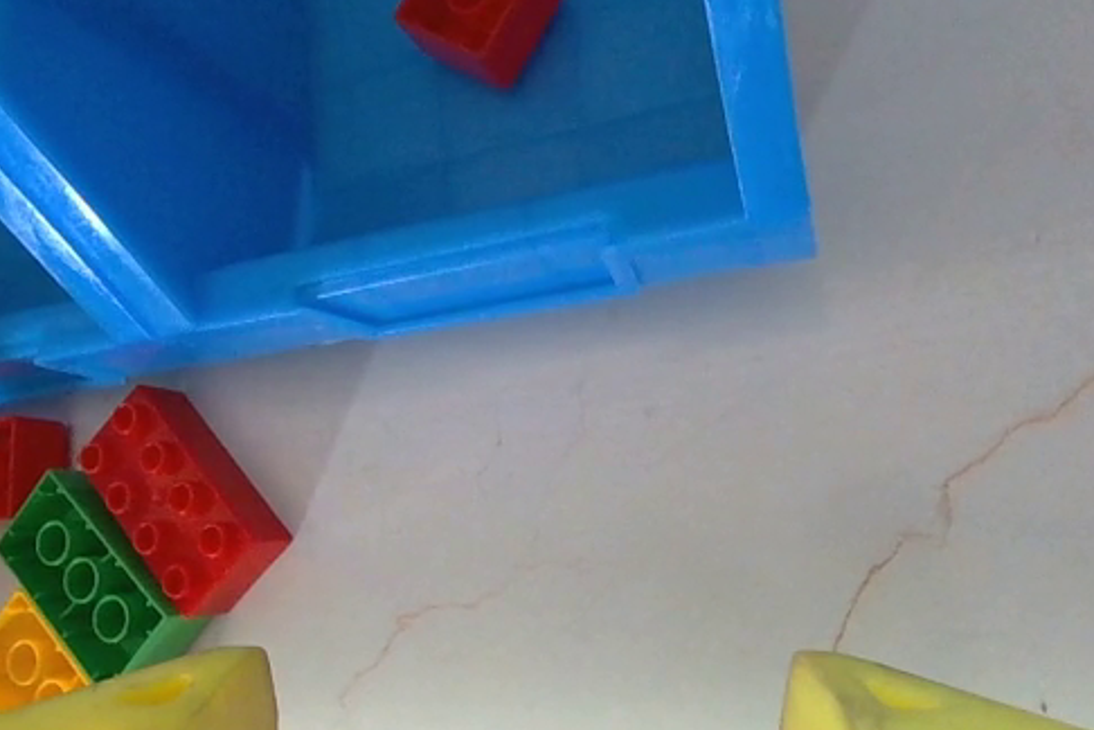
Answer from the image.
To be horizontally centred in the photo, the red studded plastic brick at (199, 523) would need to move right.
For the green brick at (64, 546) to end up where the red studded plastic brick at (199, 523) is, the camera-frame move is 4.9 cm right, 1.1 cm up and 2.2 cm back.
